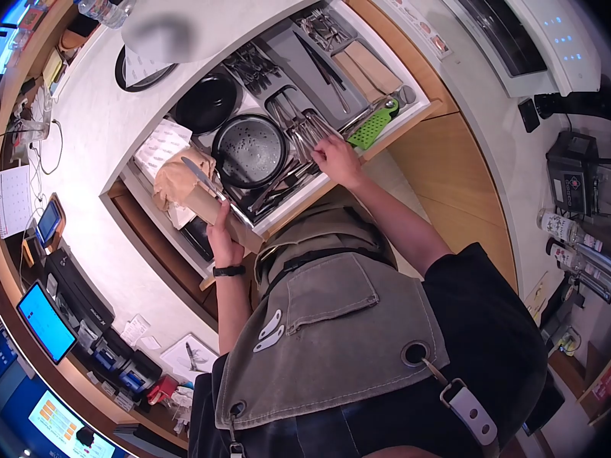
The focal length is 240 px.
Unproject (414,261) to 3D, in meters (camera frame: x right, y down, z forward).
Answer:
(0.198, 0.058, 0.390)

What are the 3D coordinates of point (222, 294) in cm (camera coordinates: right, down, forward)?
(-16.7, 13.1, 44.1)

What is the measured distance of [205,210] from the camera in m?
0.463

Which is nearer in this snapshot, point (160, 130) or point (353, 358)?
point (353, 358)

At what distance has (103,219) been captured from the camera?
18.63 inches

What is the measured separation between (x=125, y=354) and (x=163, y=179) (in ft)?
2.092

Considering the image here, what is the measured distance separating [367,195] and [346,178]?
6.3cm

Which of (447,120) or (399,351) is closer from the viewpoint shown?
(399,351)

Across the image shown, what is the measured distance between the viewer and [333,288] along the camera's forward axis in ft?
0.974

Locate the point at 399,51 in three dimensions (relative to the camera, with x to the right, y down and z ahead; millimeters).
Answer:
(284, -524, 506)

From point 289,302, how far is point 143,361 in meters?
0.728

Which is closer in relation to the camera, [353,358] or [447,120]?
[353,358]

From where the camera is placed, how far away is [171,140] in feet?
1.935

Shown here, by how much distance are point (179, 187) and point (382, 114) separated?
63.5 centimetres

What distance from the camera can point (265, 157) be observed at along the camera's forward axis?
0.638 metres

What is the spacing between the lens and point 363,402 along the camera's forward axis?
0.151 metres

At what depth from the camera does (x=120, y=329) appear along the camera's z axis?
57.6cm

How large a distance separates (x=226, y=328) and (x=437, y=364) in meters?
0.395

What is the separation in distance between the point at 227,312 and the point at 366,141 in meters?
0.530

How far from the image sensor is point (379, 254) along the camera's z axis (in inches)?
16.61

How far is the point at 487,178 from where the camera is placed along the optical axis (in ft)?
1.841
